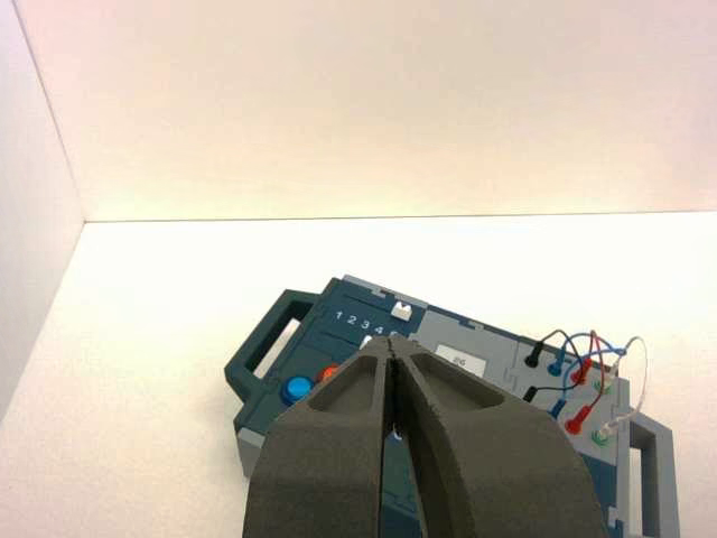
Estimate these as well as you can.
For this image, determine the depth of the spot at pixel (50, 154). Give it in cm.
59.8 cm
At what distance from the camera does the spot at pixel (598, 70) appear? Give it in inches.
25.9 in
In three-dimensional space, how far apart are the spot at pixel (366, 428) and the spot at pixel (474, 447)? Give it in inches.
0.7 in
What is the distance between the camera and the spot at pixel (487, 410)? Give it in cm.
8.8 cm
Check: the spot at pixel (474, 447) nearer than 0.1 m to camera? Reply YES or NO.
YES
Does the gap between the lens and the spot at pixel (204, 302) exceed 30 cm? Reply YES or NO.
YES
